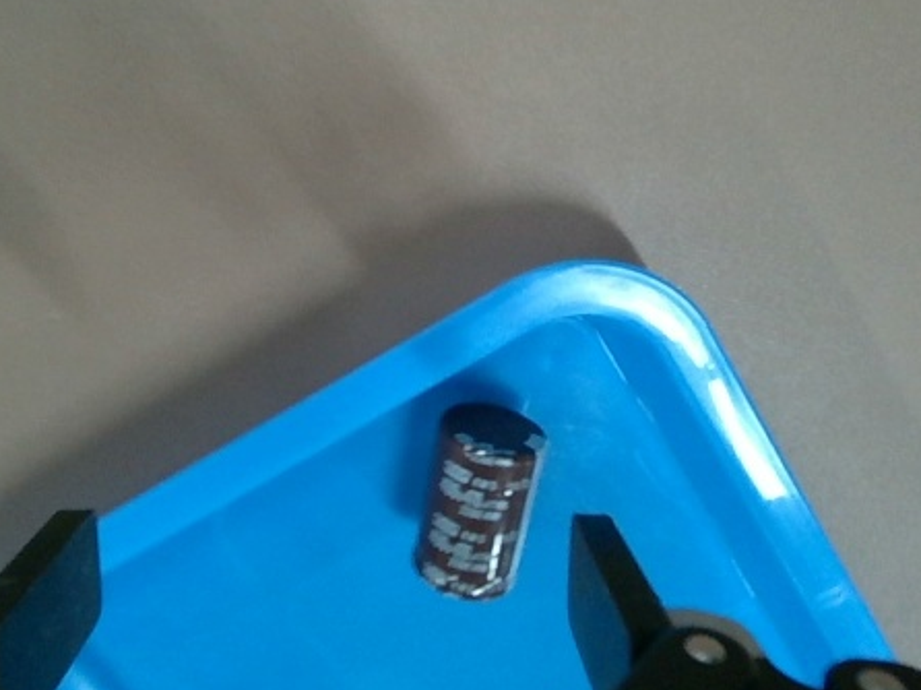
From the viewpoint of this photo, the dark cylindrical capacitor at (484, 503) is 0.211 meters away.
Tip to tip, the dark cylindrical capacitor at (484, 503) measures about 0.053 meters.
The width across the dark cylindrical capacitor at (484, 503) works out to 0.028 meters.
